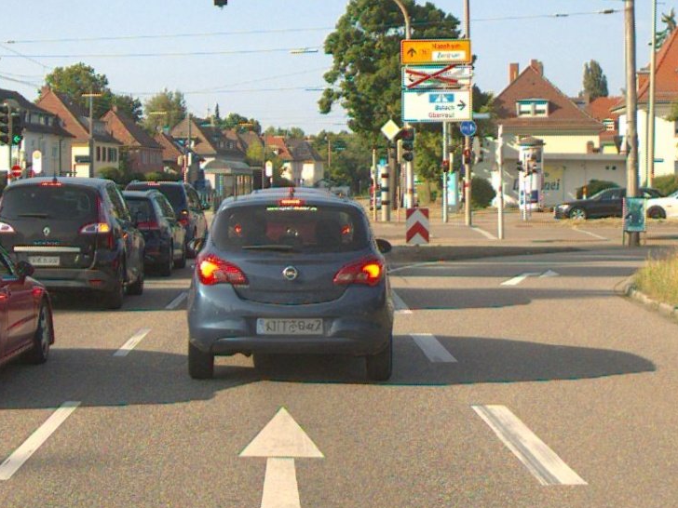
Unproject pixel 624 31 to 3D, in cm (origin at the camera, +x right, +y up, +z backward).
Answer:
(780, 583, -4132)

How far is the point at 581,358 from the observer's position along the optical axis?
1427cm

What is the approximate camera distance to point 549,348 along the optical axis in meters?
15.0

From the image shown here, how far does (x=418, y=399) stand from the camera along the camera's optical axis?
11319mm

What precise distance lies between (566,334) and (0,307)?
750 cm

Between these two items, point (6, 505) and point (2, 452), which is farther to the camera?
point (2, 452)

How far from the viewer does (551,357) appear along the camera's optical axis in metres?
14.3

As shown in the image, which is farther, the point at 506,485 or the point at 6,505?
the point at 506,485

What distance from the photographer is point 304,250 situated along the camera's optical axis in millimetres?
11999

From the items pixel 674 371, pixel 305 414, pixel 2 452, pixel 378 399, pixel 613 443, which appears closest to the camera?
pixel 2 452

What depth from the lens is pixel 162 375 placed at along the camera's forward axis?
12445mm

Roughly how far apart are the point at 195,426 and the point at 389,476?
2007 mm

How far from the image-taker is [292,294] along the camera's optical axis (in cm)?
1191

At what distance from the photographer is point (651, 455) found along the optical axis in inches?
355

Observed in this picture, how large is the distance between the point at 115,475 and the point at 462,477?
1.87 meters

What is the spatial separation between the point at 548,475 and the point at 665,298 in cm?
1320

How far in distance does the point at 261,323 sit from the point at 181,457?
3.10 metres

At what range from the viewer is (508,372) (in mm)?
13159

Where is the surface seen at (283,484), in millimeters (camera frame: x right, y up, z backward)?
(-293, -1149, -7915)

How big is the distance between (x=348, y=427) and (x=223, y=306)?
2.49m

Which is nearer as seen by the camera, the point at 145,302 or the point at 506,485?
the point at 506,485

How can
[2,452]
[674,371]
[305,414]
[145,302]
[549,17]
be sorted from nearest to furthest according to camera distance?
[2,452]
[305,414]
[674,371]
[145,302]
[549,17]

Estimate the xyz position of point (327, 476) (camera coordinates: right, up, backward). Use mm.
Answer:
(-64, -1154, -8222)
